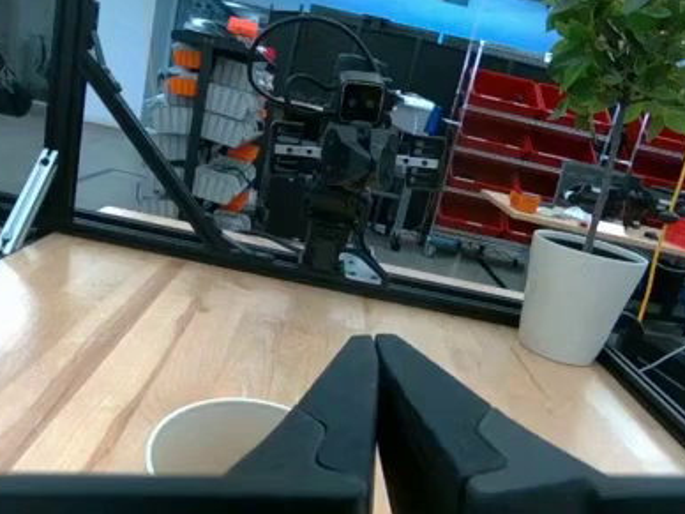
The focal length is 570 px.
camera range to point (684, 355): 277.1 cm.
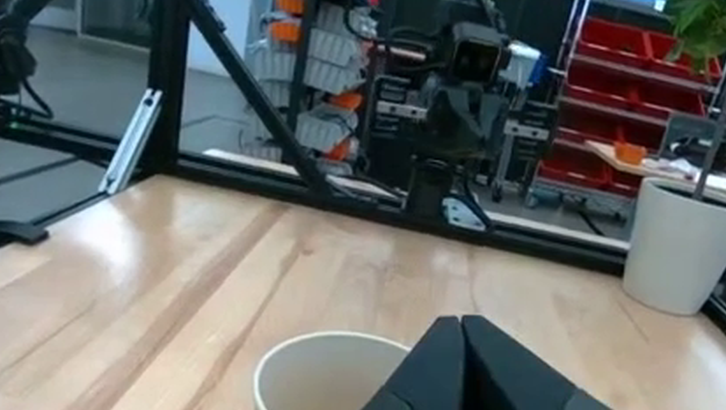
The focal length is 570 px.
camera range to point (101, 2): 505.1 cm.
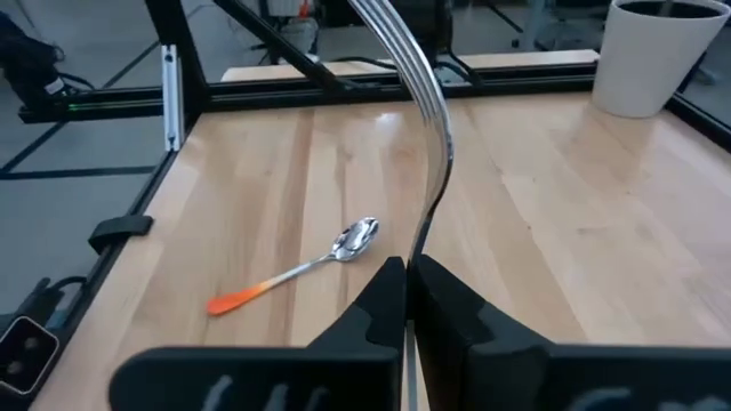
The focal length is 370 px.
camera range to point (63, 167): 208.3 cm.
